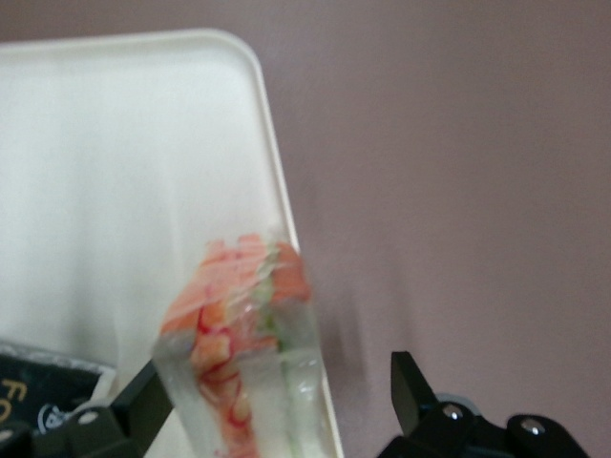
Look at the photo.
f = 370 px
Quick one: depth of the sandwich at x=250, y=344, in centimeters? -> 13
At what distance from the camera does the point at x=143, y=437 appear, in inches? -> 4
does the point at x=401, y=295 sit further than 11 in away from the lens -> No.
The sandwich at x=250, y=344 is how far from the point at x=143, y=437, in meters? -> 0.04
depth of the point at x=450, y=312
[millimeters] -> 227
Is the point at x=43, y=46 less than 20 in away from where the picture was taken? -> Yes.
